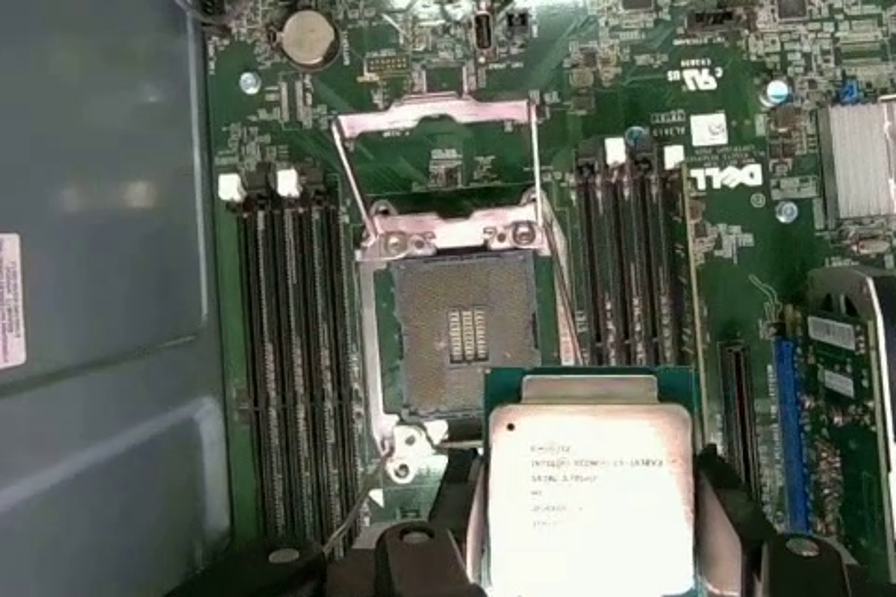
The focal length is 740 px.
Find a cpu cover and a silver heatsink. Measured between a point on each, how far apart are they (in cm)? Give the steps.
Cpu cover: at (434, 144), depth ≈ 27.4 cm
Silver heatsink: at (889, 155), depth ≈ 26.5 cm
Offset across the image ≈ 16.5 cm
Depth offset = 27.4 − 26.5 = 0.9 cm
Straight-line distance = √(offset across the image² + depth offset²) = √(16.5² + 0.9²) = 16.5 cm
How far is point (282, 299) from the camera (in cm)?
26.9
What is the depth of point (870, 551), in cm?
21.1
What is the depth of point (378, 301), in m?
0.27
